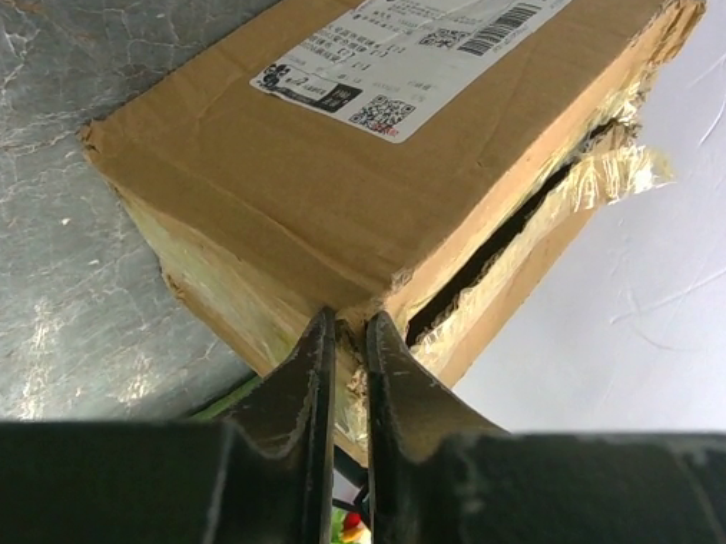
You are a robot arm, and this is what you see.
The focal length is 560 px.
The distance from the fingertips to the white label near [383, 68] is 9.5 centimetres.
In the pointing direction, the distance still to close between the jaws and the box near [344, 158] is 4.7 centimetres.
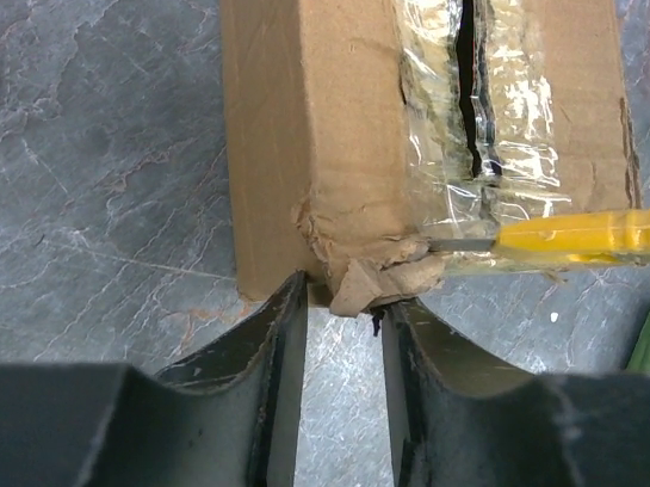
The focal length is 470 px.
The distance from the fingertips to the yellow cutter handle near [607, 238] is 8.1 centimetres.
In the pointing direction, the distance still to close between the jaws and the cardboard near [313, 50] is 3.4 centimetres.
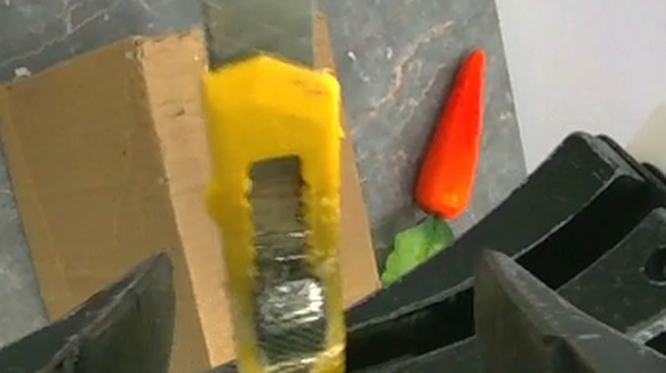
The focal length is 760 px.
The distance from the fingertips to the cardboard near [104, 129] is 20.7 centimetres.
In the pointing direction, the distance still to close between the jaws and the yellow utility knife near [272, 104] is 0.8 centimetres.
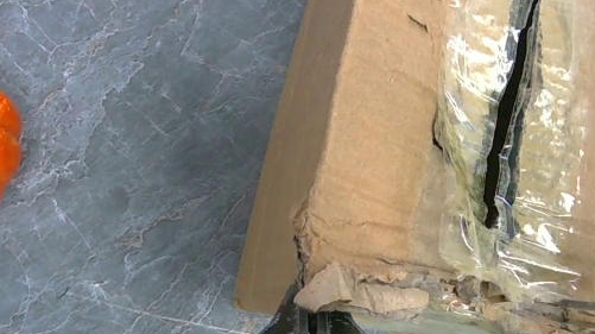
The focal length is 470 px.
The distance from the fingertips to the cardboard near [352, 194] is 4.1 centimetres.
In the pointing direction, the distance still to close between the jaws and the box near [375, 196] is 0.8 centimetres.
